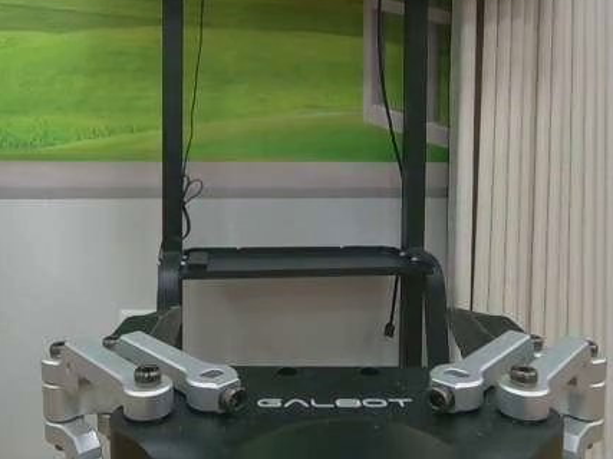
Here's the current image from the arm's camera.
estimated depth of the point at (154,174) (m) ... 1.3
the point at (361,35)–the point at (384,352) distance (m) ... 0.8
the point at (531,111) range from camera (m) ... 1.2
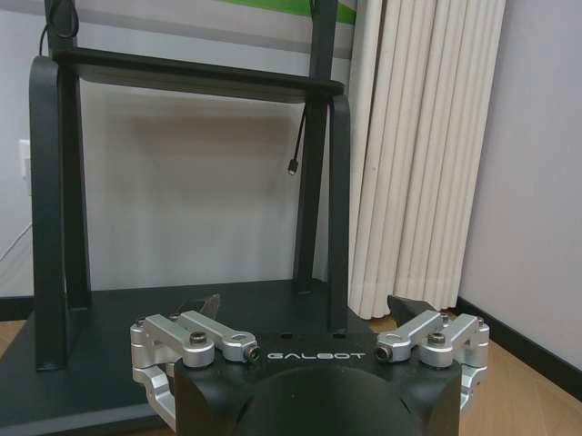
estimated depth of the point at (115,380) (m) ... 0.6
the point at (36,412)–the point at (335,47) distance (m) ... 1.0
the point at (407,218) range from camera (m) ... 0.9
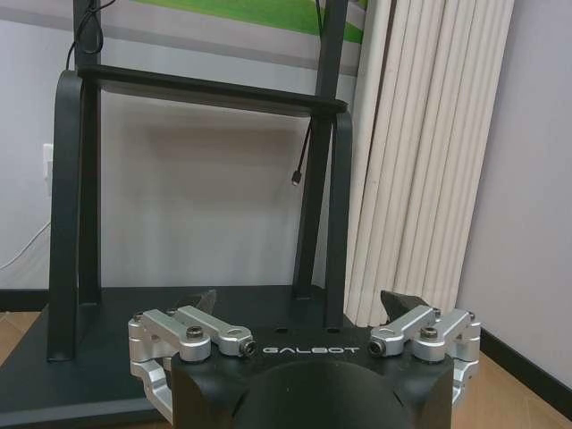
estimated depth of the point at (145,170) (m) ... 0.9
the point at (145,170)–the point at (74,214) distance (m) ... 0.3
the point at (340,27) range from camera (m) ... 0.8
